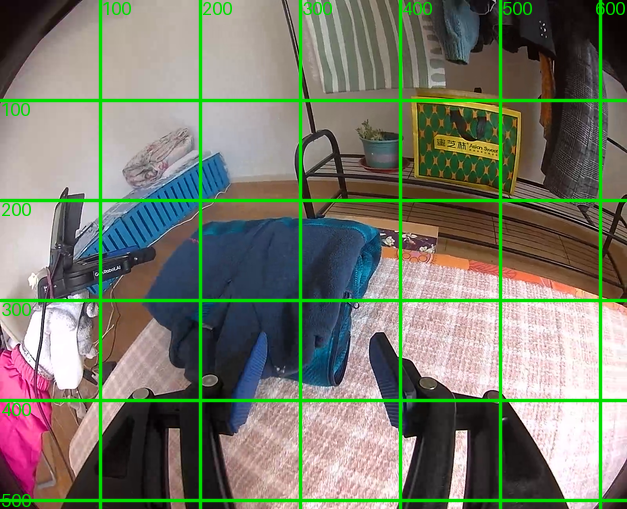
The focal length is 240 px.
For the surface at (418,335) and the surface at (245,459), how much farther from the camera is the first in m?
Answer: 0.058
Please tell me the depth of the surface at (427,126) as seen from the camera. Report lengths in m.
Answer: 0.542
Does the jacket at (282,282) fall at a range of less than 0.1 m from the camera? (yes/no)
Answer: no
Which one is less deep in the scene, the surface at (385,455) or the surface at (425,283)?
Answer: surface at (385,455)
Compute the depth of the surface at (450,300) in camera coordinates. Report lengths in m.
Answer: 0.247
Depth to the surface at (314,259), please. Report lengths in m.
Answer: 0.249
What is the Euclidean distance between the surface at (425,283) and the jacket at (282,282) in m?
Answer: 0.172
